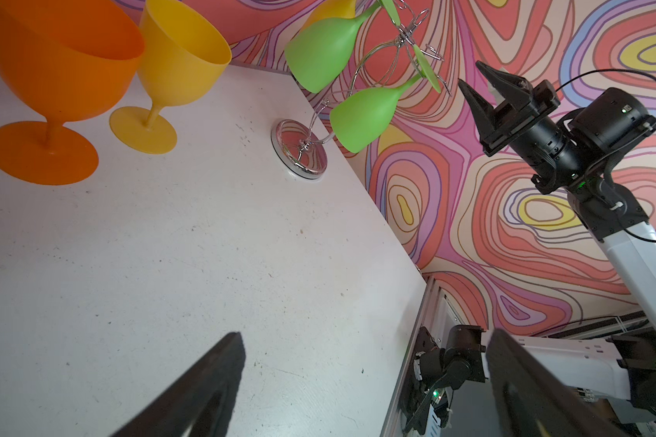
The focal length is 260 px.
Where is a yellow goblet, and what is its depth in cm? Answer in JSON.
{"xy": [186, 56], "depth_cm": 27.0}
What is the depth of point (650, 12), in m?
0.499
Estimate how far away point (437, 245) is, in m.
0.792
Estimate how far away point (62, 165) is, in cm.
28.2
